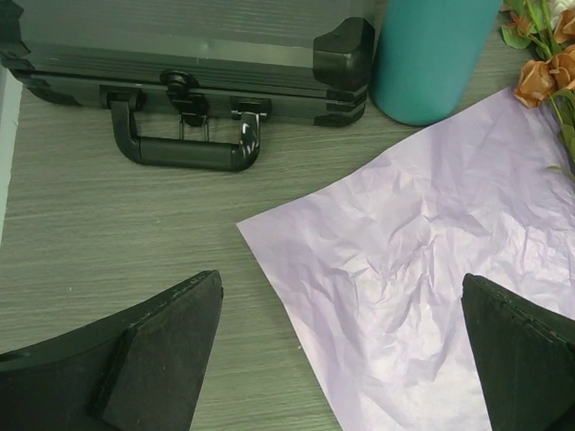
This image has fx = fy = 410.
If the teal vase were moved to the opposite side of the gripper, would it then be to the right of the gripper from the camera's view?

No.

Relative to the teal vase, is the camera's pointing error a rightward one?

No.

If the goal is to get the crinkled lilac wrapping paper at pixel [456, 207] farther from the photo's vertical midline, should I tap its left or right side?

Left.

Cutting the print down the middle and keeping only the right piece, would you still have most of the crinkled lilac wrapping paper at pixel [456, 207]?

Yes.

